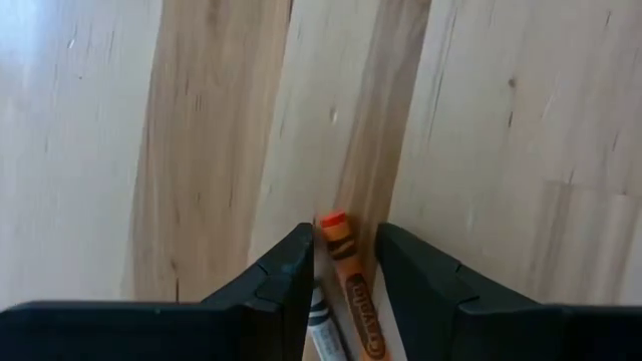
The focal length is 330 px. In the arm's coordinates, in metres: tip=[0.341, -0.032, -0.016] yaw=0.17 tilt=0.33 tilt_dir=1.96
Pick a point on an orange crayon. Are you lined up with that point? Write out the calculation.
Orange crayon: at (342, 246)
Spot straight below the gripper: (353, 239)
Offset right in the image ≈ -0.003 m
Offset up in the image ≈ 0.001 m
Image right, in the arm's axes = (cos(yaw), sin(yaw)) = (cos(0.17), sin(0.17)) = (0.986, 0.169)
Image up, in the arm's axes = (-sin(yaw), cos(yaw)) = (-0.169, 0.986)
Move = offset right * image right + offset up * image up = -0.003 * (0.986, 0.169) + 0.001 * (-0.169, 0.986) = (-0.003, 0.000) m
Target = tip + move = (0.341, -0.032) + (-0.003, 0.000) = (0.338, -0.032) m
Length of the move = sqrt((-0.003)^2 + 0.000^2) = 0.003 m
Lined up (within 0.02 m)? 0.003 < 0.02, so yes
